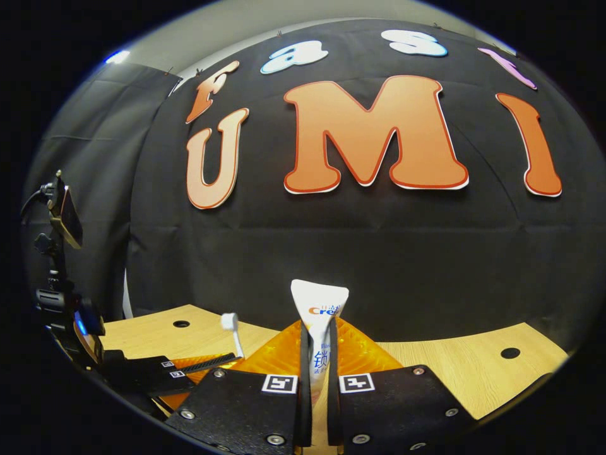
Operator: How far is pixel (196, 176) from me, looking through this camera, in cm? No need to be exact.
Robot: 54 cm
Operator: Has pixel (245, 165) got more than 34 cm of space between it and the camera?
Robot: yes
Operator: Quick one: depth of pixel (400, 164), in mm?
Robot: 315 mm
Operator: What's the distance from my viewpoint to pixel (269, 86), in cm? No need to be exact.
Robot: 42 cm
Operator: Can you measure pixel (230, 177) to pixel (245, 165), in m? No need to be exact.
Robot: 0.06 m
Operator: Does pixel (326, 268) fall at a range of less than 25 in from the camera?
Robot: yes
